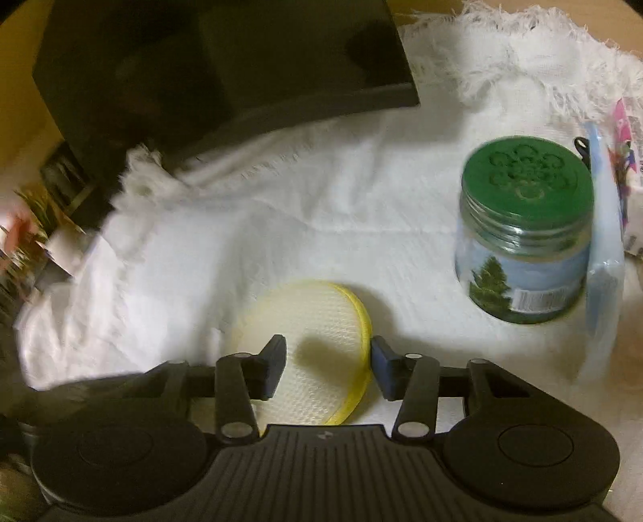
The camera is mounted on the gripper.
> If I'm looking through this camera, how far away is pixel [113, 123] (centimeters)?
Approximately 32.0 cm.
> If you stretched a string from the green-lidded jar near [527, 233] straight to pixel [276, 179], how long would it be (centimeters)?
Approximately 24.8 cm.
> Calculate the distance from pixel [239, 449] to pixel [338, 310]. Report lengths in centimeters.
Approximately 10.0 cm.
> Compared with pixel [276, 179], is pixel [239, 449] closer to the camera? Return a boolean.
True
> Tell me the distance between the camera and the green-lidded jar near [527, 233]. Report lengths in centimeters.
Approximately 8.5 cm.
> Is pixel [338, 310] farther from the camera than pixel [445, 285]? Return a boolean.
False
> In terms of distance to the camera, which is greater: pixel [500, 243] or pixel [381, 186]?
Pixel [381, 186].
